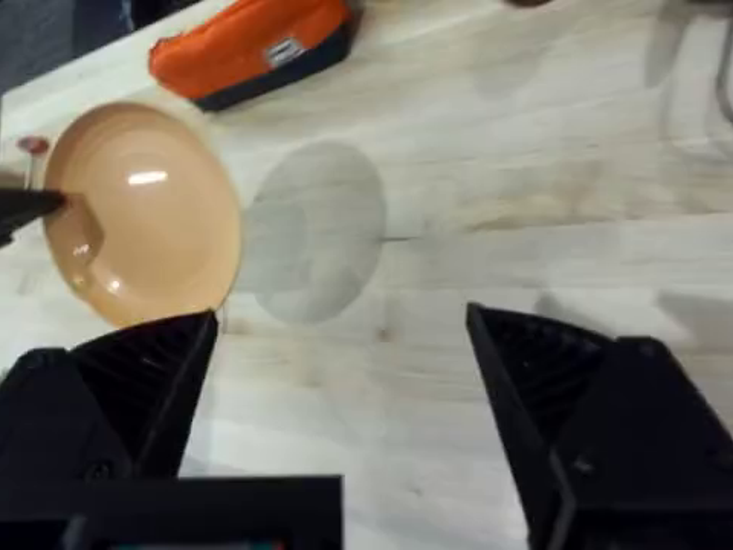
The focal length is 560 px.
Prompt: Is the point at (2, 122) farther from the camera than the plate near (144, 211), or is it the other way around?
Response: The point at (2, 122)

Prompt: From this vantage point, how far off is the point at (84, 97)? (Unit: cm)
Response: 79.9 cm

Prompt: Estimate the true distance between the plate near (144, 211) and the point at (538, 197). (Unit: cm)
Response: 29.7 cm

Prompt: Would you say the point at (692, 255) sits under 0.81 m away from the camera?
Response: Yes

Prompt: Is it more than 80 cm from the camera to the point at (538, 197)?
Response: No

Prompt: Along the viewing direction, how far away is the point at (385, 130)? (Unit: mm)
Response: 509 mm

